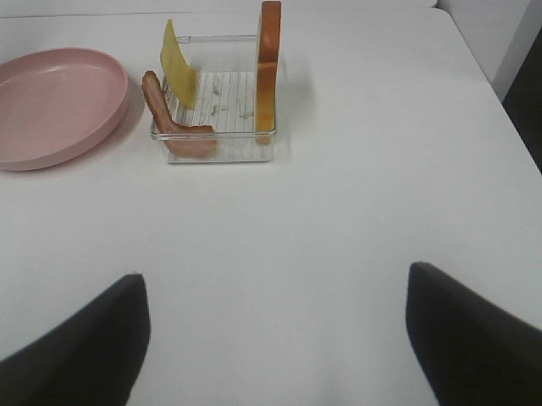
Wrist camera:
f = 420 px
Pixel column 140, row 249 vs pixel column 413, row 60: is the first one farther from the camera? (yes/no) No.
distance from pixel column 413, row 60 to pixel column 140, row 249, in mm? Approximately 442 millimetres.
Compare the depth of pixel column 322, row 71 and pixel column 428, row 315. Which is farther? Pixel column 322, row 71.
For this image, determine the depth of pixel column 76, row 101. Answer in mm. Approximately 541 millimetres.
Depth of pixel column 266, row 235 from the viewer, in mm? Approximately 411 millimetres.
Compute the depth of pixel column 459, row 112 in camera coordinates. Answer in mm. Approximately 519 millimetres.
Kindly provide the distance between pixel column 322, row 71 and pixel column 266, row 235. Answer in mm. Approximately 278 millimetres.
